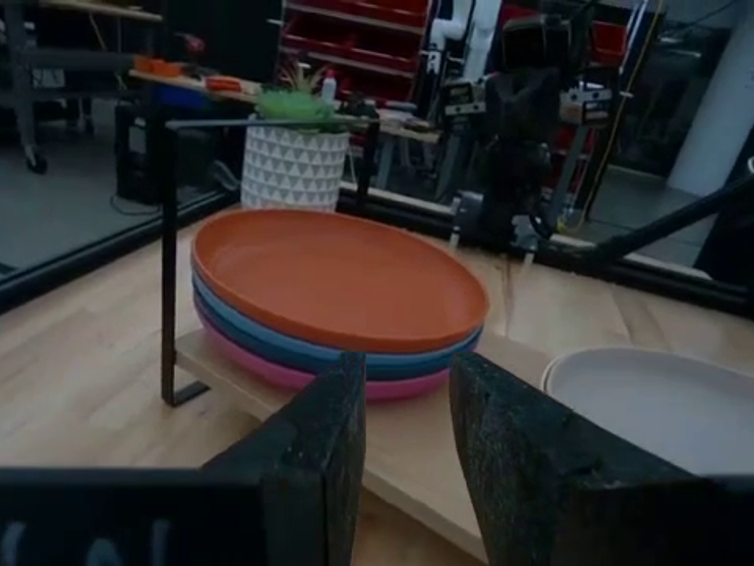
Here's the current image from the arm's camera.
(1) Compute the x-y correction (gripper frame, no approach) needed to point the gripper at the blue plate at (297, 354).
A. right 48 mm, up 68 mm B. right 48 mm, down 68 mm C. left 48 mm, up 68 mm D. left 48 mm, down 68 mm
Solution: D. left 48 mm, down 68 mm
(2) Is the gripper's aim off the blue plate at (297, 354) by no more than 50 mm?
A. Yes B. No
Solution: B. No
